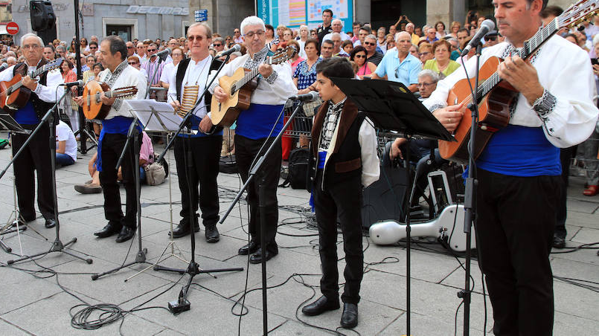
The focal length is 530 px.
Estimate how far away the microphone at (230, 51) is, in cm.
484.0
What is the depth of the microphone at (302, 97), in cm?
347.1
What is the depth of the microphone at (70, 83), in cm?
563.3
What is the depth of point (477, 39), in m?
2.746
